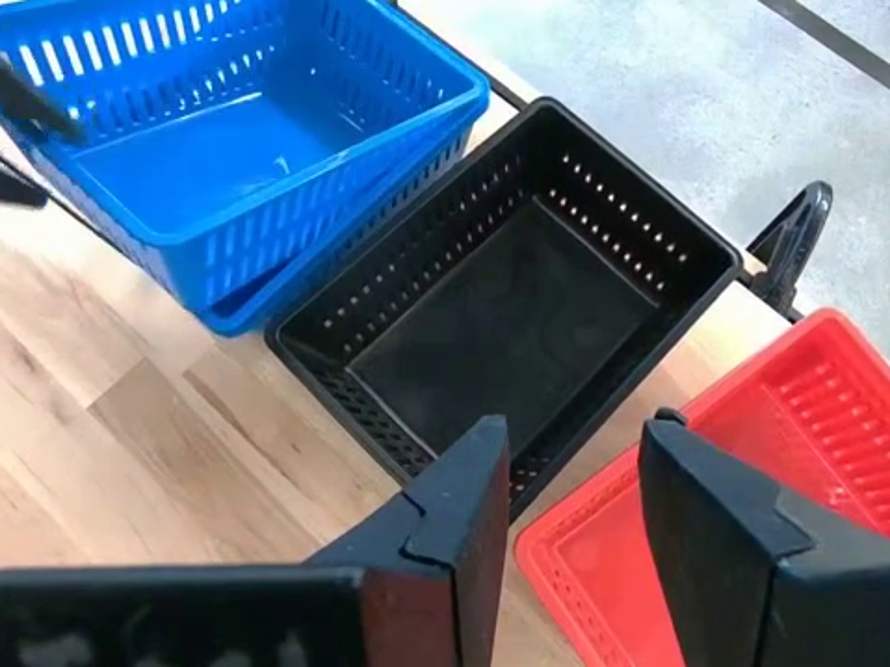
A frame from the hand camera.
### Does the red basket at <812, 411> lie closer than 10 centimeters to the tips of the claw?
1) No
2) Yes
1

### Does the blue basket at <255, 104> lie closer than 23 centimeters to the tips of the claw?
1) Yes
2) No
2

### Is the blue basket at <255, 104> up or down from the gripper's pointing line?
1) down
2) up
2

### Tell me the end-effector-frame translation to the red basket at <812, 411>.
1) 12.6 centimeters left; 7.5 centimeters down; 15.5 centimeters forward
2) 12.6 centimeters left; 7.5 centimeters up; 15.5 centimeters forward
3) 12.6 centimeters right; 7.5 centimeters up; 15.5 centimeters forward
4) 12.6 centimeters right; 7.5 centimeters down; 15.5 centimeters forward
4

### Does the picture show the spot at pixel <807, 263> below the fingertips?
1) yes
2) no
2

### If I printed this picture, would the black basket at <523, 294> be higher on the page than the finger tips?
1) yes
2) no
1

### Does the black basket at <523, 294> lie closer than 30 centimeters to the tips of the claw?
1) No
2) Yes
2

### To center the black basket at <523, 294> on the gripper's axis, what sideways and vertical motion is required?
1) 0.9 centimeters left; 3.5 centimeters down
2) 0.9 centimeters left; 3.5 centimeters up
1

